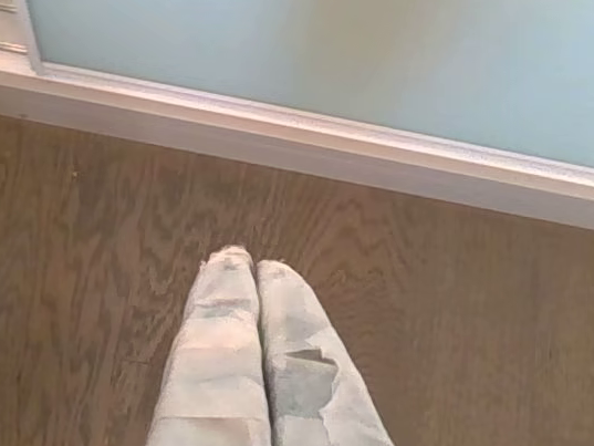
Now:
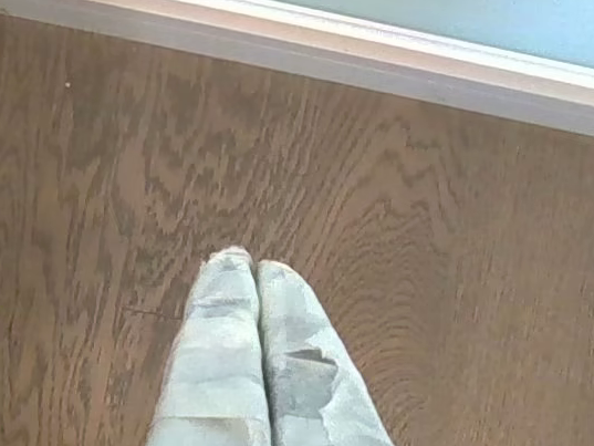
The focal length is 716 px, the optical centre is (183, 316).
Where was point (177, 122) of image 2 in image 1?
[167, 204]
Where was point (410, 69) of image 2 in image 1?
[358, 156]
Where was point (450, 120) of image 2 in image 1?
[395, 202]
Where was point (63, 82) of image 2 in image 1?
[71, 172]
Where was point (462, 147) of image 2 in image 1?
[407, 224]
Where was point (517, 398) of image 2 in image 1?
[475, 439]
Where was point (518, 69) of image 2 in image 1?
[443, 153]
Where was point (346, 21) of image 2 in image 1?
[303, 116]
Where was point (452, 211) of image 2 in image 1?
[403, 276]
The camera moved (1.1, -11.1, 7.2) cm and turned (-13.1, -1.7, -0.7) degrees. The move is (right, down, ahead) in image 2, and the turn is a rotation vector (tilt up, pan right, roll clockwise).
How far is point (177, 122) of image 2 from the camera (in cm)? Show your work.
In image 1: (167, 204)
Lens distortion: small
With the camera's turn undone = (167, 204) rotated by (13.1, 1.7, 0.7) degrees = (190, 27)
Parallax in y = 27 - 122 = -95 px
Pixels from centre = 27 - 316 = -289 px
Depth = (focal length × move down - pixels from centre × move ahead) / parallax = (716 × (-11.1) - (-289) × 7.2) / (-95) = (-7947.6 - (-2080.8)) / (-95) = -5866.8 / (-95) = 61.8 cm
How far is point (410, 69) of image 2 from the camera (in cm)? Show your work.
In image 1: (358, 156)
Lens distortion: small
With the camera's turn undone = (358, 156) rotated by (13.1, 1.7, 0.7) degrees = (400, -28)
Parallax in y = -28 - 69 = -97 px
Pixels from centre = -28 - 316 = -344 px
Depth = (focal length × move down - pixels from centre × move ahead) / parallax = (716 × (-11.1) - (-344) × 7.2) / (-97) = (-7947.6 - (-2476.8)) / (-97) = -5470.8 / (-97) = 56.4 cm
